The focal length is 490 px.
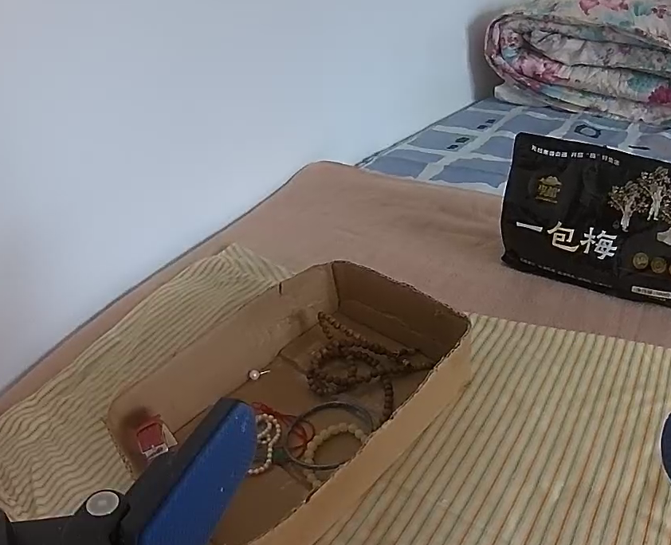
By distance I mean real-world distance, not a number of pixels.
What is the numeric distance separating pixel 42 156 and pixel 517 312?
546 millimetres

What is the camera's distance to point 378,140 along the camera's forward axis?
0.973 m

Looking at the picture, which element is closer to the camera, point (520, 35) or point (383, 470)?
point (383, 470)

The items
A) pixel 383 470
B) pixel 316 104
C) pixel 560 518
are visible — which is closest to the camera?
pixel 560 518

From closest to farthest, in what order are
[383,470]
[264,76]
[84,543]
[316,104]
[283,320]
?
[84,543]
[383,470]
[283,320]
[264,76]
[316,104]

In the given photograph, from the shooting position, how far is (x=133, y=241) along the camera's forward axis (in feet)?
1.990

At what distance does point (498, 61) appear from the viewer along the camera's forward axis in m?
1.120

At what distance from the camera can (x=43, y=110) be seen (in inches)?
18.06

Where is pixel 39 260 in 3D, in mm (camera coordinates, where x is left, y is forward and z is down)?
(355, 505, -10)

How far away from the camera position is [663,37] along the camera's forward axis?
837 millimetres

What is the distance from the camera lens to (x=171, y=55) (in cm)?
56.7

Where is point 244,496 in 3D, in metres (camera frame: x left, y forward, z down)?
(0.074, 0.330, 0.161)

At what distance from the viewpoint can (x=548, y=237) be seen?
0.483 m

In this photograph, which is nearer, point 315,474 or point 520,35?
point 315,474

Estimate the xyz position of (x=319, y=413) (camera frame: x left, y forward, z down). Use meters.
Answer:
(0.016, 0.388, 0.114)

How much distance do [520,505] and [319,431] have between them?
0.532 ft

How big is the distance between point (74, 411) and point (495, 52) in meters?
1.179

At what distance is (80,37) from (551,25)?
1.030 meters

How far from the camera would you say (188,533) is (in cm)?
8.2

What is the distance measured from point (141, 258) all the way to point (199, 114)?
0.205m

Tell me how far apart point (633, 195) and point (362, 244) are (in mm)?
328

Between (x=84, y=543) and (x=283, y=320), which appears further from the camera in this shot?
(x=283, y=320)

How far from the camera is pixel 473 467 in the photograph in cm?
32.4
